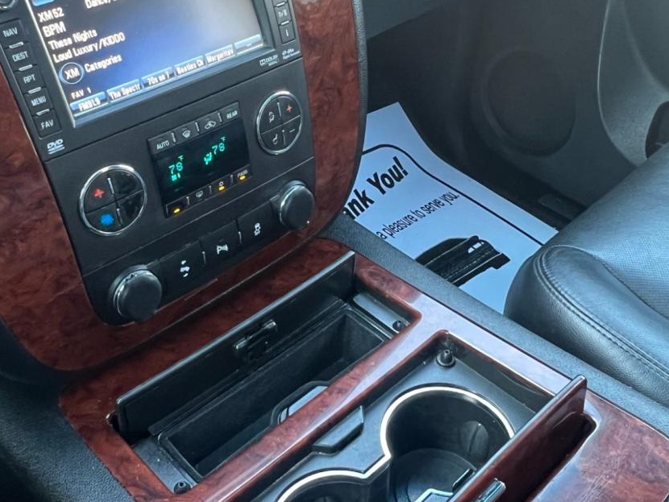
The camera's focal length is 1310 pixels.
Determine whether the white paper is located at a distance greater than 2 m from the camera. (Y/N)
N
The burl wood console trim at (2,152): more than 2 m from the lens or not? (Y/N)
N
What's the distance to the silver trim ring at (114,202) from the camera position, in m?
0.858 m
For the spot at pixel (151,441) and the spot at pixel (660,10), whose distance to the camera is larger?
The spot at pixel (660,10)
Which of the spot at pixel (573,122) and the spot at pixel (642,230) is the camera farther from?
The spot at pixel (573,122)
For the log: distance between the silver trim ring at (114,202) and the white paper at (440,210), in m?
0.896 m
